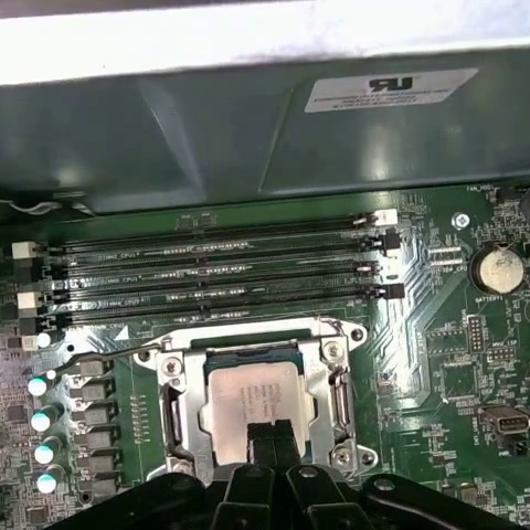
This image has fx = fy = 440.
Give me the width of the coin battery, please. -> 2.3 cm
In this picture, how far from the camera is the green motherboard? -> 19.7 cm
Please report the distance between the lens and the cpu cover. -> 18.9 cm
